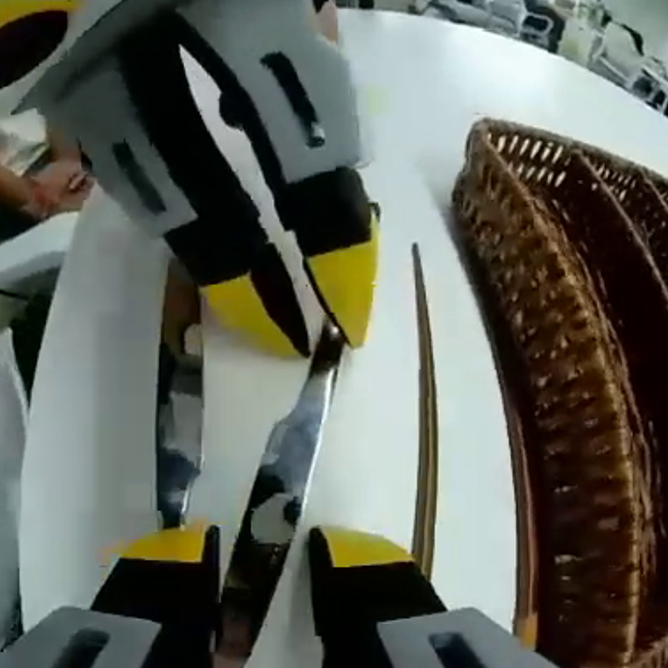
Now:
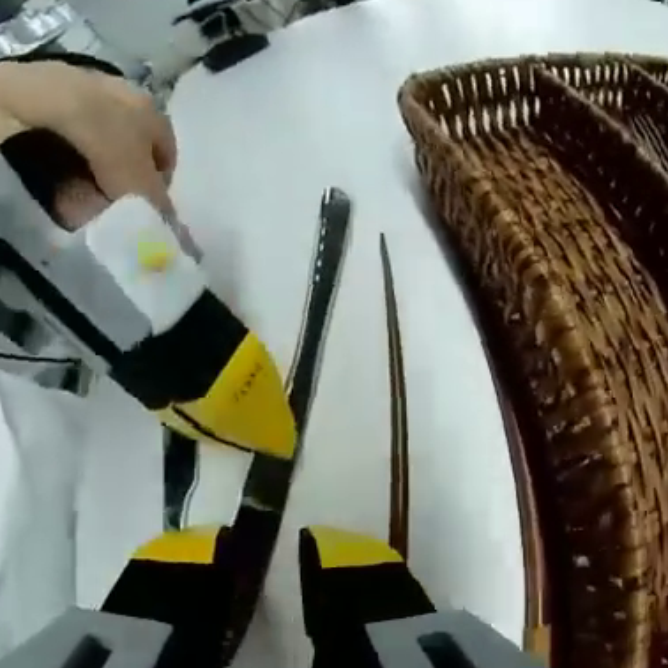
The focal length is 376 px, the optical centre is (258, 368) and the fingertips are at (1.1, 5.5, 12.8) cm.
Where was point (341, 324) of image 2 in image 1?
[377, 316]
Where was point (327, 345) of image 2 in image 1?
[366, 334]
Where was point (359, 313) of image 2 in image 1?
[392, 309]
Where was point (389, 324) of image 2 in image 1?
[420, 327]
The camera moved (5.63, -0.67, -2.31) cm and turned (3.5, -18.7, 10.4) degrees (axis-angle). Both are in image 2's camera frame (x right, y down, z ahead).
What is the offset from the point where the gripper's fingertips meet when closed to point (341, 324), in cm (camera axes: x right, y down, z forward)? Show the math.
Same point in image 1: (377, 316)
Lens distortion: small
Without the rotation = (377, 316) rotated by (-3.5, 18.7, -10.4) degrees = (519, 296)
Parallax in x = 519 − 341 = 178 px
Pixels from centre = 519 − 258 = 261 px
Depth = (focal length × move right − pixels from centre × move ahead) ÷ parallax = (376 × 5.63 − 261 × (-2.31)) ÷ 178 = (2116.88 − (-602.91)) ÷ 178 = 2719.79 ÷ 178 = 15.3 cm
Right of the camera ≈ 3.5 cm
Down from the camera ≈ -1.9 cm
From the fingertips = (right, down, depth) − fingertips = (3.5, -1.9, 15.3) − (1.1, 5.5, 12.8) = (2.4, -7.4, 2.5) cm
Between the fingers? no
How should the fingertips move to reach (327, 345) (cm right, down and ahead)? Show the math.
Same point in image 1: (366, 334)
Lens distortion: small
Without the rotation = (366, 334) rotated by (-3.5, 18.7, -10.4) degrees = (509, 319)
Parallax in x = 509 − 327 = 182 px
Pixels from centre = 509 − 258 = 251 px
Depth = (focal length × move right − pixels from centre × move ahead) ÷ parallax = (376 × 5.63 − 251 × (-2.31)) ÷ 182 = (2116.88 − (-579.81)) ÷ 182 = 2696.69 ÷ 182 = 14.8 cm
Right of the camera = (x − centre x) × depth ÷ focal length = (327 − 258) × 14.8 ÷ 376 = 2.7 cm
Down from the camera = (y − centre y) × depth ÷ focal length = (345 − 368) × 14.8 ÷ 376 = -0.9 cm
From the fingertips = (right, down, depth) − fingertips = (2.7, -0.9, 14.8) − (1.1, 5.5, 12.8) = (1.6, -6.4, 2.0) cm
Between the fingers? no
